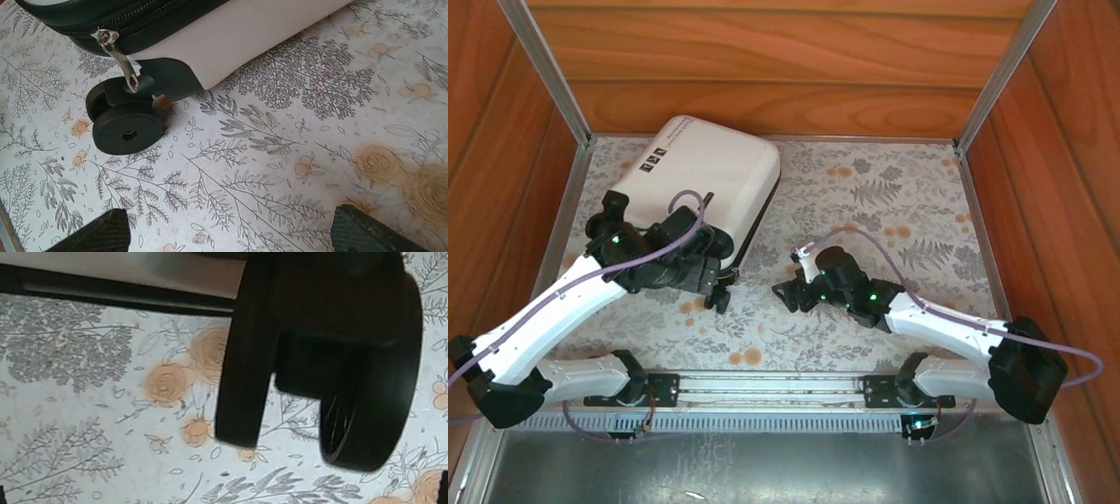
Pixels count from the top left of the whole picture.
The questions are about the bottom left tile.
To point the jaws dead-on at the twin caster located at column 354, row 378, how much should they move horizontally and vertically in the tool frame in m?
right 0.031 m, up 0.017 m
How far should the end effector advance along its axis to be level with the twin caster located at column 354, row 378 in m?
0.021 m
